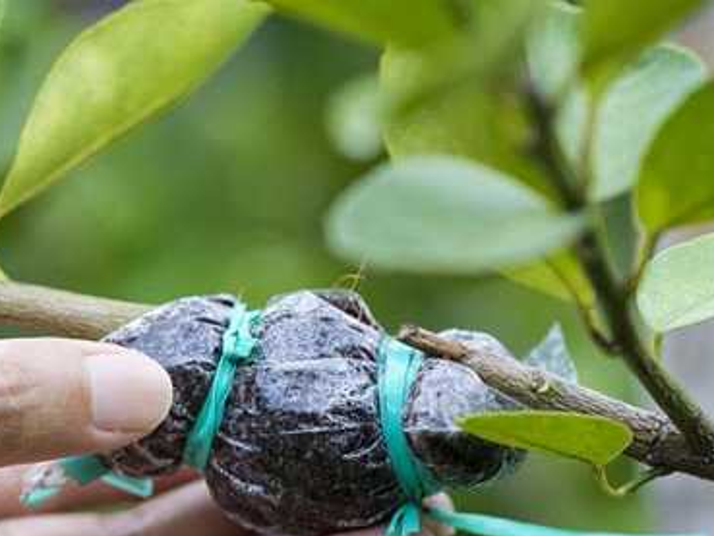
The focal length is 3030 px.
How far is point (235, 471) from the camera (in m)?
0.507
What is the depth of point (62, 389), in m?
0.480
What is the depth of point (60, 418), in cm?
48.3
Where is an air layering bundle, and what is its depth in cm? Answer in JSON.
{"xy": [337, 426], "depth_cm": 49.2}
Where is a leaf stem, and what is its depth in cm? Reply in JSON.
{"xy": [620, 298], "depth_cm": 40.9}
